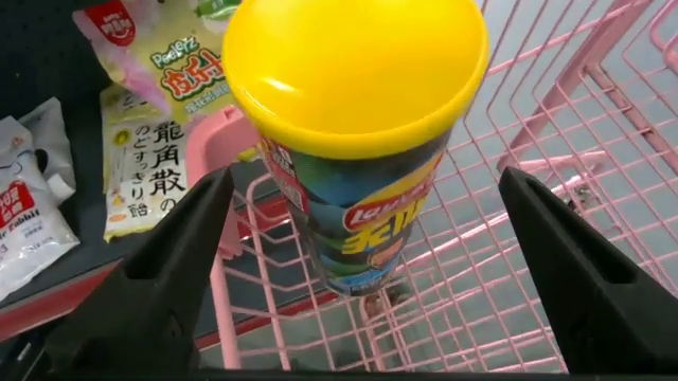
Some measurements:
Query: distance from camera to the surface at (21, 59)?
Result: 47.5 centimeters or so.
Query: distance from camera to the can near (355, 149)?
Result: 7.4 centimeters or so.
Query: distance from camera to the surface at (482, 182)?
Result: 90.3 centimeters or so.
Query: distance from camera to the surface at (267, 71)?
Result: 7.7 centimeters or so.
